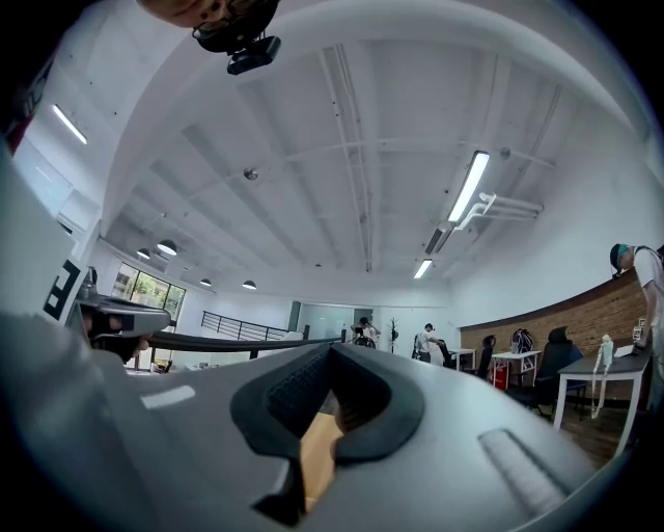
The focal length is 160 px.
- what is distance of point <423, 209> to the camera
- Looks like 2.59 meters.
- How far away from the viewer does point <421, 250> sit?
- I'd say 3.86 meters.
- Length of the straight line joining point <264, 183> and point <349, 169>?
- Just about 1.60 meters.
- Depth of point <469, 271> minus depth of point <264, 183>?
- Something like 0.86 meters.
